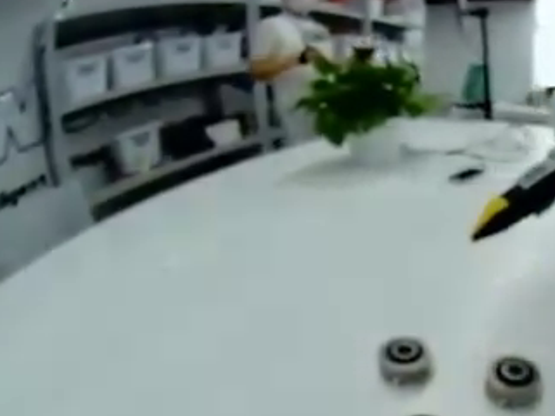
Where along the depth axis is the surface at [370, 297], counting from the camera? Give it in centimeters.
36.6 cm.

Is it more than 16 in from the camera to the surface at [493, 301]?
No.

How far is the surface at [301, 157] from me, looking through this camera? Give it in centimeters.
126.0 cm.

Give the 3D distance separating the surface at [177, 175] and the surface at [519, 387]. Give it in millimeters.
2766 mm.

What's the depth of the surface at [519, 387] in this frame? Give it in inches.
7.2 in.

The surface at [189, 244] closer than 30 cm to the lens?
No.

